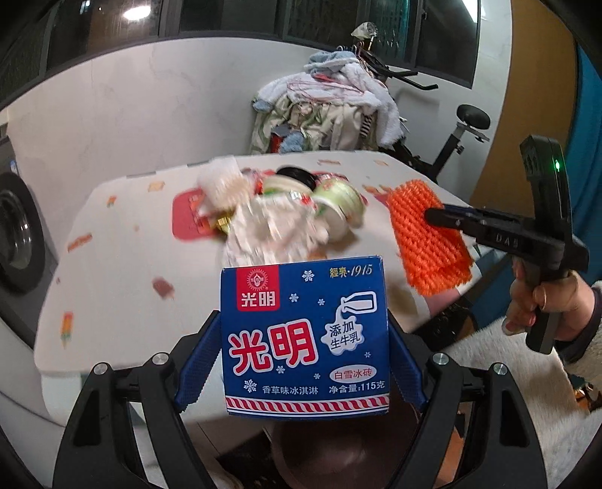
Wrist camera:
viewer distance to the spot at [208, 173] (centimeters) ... 33.1
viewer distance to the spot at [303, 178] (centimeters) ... 45.2
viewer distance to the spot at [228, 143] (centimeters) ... 118.6
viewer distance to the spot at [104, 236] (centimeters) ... 30.4
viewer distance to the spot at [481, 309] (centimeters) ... 80.1
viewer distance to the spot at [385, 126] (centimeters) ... 91.8
